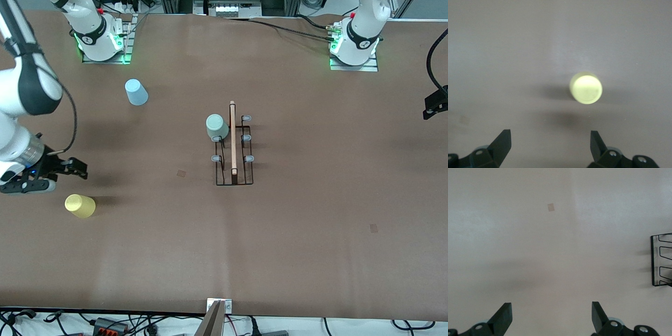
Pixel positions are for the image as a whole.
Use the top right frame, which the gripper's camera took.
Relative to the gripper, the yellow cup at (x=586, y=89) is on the right.
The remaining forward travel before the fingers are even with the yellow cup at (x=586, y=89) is 10 cm.
